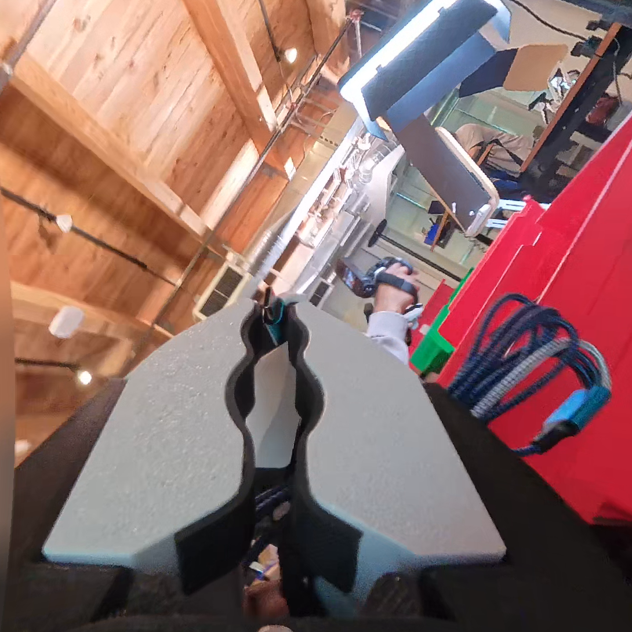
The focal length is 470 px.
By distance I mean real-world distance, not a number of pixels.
The estimated distance from point (339, 412) to point (144, 105) is 158.7 in.
Between point (74, 277) and point (265, 79), the one lying at greater depth is point (265, 79).
From the lens, point (144, 105) is about 139.0 in away.
